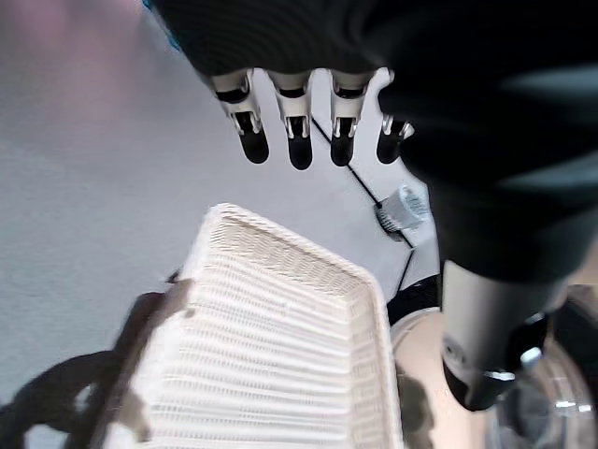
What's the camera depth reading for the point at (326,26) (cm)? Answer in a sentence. I'd say 6.2 centimetres.
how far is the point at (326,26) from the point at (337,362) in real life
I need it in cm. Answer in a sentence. I'd say 45.6 centimetres.
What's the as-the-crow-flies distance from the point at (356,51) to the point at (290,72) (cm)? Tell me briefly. Around 1.9 centimetres, point to point.
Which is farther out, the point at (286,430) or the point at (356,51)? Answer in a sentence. It's the point at (286,430).
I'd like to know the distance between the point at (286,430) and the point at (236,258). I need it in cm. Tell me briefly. Estimated: 22.6 centimetres.
